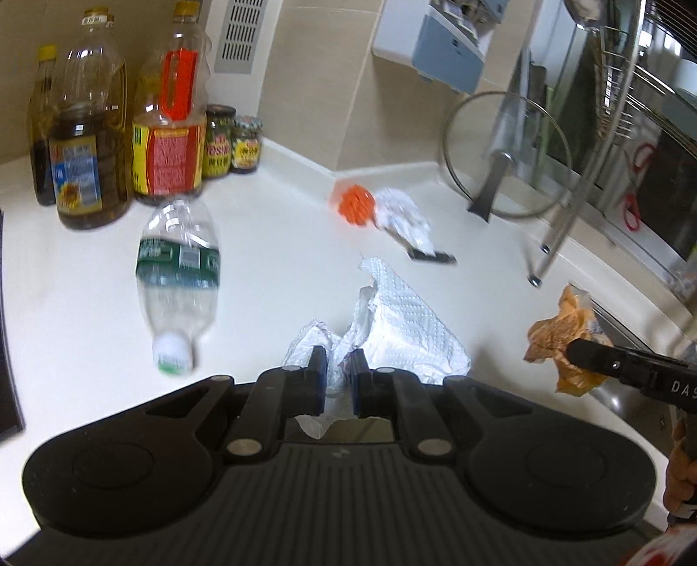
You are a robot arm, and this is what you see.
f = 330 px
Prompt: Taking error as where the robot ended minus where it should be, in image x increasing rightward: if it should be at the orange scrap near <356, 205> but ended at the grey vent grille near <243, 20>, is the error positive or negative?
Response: negative

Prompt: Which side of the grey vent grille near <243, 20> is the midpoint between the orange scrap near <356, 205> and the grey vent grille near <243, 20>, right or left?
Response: right

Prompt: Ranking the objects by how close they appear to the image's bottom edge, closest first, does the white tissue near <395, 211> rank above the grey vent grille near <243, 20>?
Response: yes

